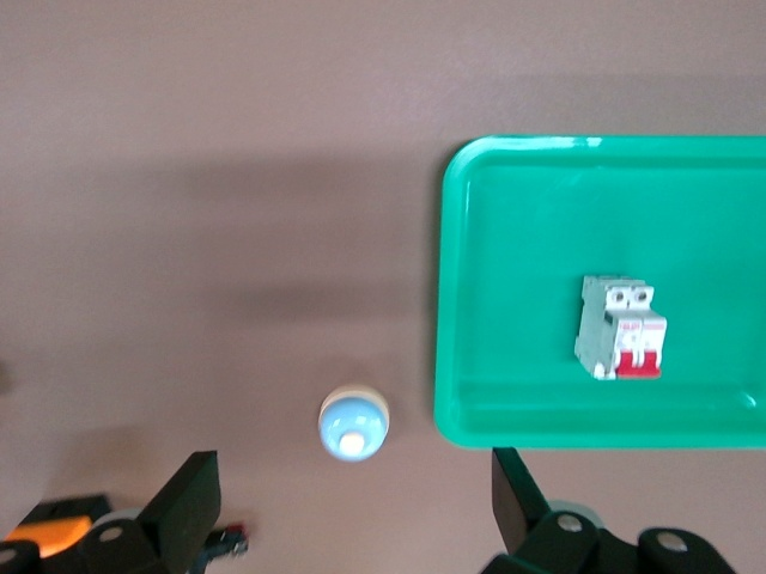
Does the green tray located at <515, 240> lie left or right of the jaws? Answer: right
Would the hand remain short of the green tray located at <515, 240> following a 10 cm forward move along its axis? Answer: yes
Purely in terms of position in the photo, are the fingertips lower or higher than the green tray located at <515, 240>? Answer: lower
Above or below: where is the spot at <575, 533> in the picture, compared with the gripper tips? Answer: below
